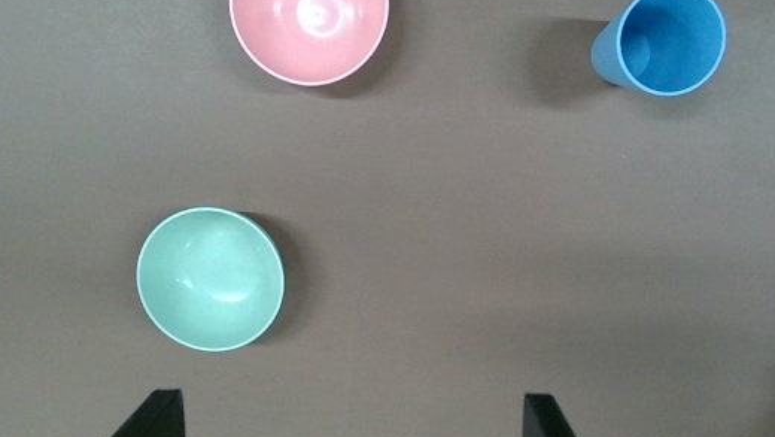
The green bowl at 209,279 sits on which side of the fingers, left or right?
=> Left
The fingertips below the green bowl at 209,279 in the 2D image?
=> Yes
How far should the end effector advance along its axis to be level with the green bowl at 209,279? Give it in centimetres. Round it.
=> 40 cm
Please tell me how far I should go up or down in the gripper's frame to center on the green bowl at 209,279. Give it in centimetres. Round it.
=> Down by 7 cm
